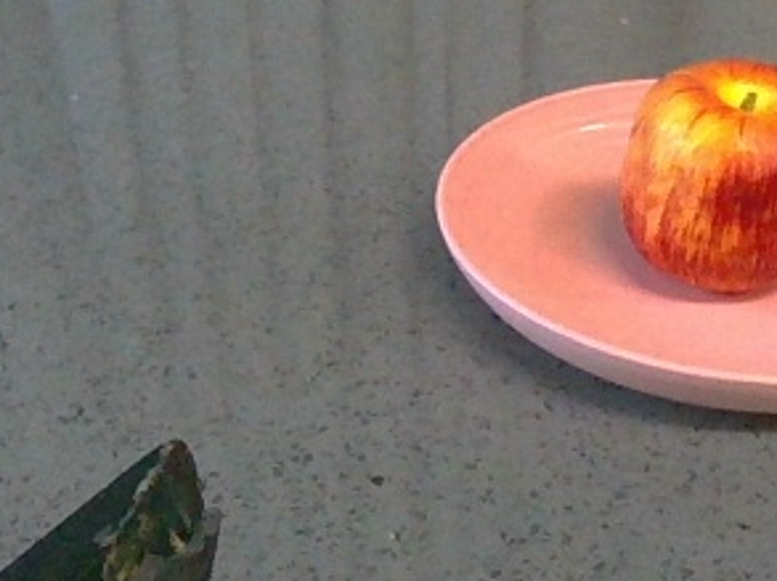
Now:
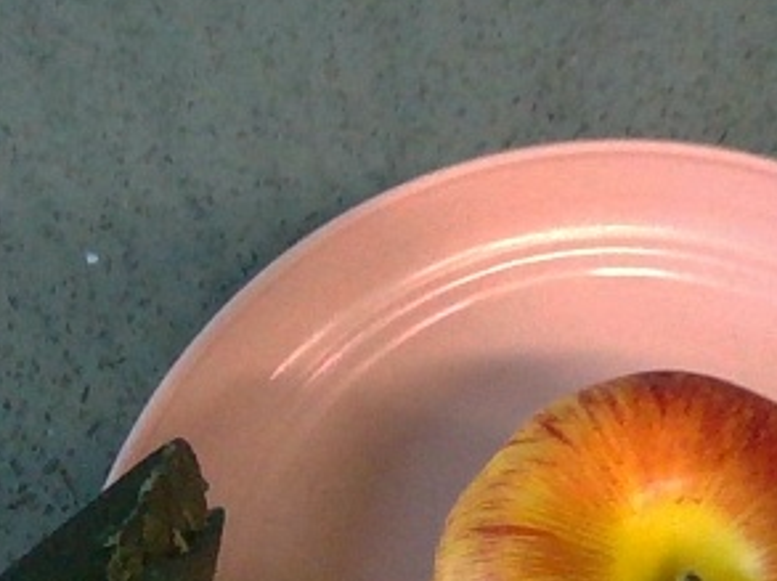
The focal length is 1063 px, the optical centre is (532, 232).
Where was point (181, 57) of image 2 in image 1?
[451, 88]
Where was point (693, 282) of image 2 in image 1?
hidden
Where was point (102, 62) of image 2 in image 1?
[406, 88]
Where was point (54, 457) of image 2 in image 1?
[398, 201]
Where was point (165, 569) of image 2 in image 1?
on the gripper
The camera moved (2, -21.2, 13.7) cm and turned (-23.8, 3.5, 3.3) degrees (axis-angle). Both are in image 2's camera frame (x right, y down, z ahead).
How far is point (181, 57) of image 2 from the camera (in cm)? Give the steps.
Match in image 1: (451, 88)
Lens distortion: small
Without the rotation = (451, 88) rotated by (23.8, -3.5, -3.3) degrees = (342, -415)
Shift in y = -415 - 57 = -472 px
Pixels from centre = -415 - 232 = -647 px
Depth = (focal length * move down - pixels from centre * move ahead) / shift = (1063 * (-21.2) - (-647) * 13.7) / (-472) = (-22535.6 - (-8863.9)) / (-472) = -13671.7 / (-472) = 29.0 cm
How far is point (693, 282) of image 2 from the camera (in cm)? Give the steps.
Match in image 1: hidden, so can't triangulate
Estimated depth ~ 23.2 cm
